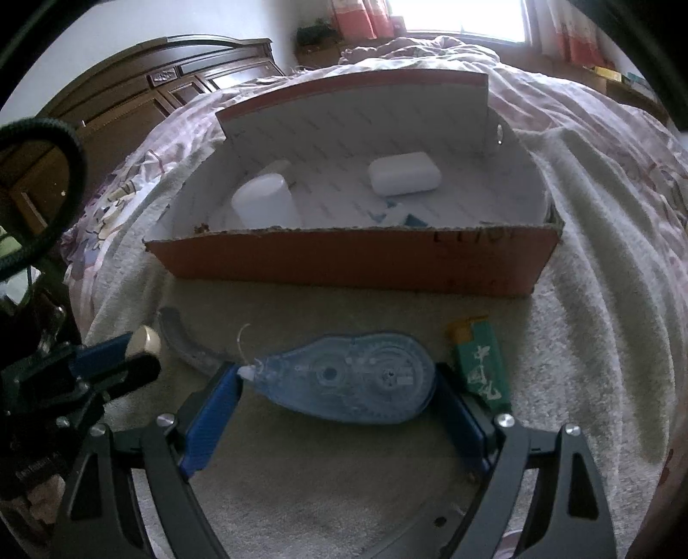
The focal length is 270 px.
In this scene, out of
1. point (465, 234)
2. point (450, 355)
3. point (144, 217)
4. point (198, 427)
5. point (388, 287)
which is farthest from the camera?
point (144, 217)

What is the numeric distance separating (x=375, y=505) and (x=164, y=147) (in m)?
0.71

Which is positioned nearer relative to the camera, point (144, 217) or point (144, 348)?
point (144, 348)

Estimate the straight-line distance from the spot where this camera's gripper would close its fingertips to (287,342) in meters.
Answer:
0.03

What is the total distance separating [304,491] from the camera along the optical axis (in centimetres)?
9.6

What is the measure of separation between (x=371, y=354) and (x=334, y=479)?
6.1cm

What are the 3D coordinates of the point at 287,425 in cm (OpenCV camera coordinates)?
(-2.3, 6.5, 11.7)

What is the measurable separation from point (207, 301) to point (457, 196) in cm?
20.5

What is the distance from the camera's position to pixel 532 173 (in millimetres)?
113

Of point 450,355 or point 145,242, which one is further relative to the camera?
point 145,242

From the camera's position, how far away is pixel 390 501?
0.09 m

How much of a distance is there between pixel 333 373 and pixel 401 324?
0.163 ft

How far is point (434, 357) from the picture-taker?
0.391ft

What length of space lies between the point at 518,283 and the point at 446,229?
5.6 centimetres

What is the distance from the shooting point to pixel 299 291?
16.2 centimetres

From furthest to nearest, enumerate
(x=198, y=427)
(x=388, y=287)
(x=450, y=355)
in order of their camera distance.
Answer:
(x=388, y=287)
(x=450, y=355)
(x=198, y=427)

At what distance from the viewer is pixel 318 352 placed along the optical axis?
0.11m

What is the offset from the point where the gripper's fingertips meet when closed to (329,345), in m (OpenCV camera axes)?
(-0.003, -0.015, -0.020)

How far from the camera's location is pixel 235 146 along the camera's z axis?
25.6 cm

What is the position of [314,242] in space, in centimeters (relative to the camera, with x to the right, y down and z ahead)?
(-0.9, -2.4, 12.3)

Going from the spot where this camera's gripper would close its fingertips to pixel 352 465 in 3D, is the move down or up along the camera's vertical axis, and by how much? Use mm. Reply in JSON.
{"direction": "down", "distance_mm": 40}

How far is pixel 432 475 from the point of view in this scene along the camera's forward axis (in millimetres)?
88

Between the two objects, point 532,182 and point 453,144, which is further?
point 453,144

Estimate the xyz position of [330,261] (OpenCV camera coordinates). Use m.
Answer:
(-0.001, -0.017, 0.133)

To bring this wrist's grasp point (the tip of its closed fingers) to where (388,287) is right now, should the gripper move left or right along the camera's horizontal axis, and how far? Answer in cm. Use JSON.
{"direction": "right", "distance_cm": 2.9}

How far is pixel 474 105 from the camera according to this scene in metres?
0.16
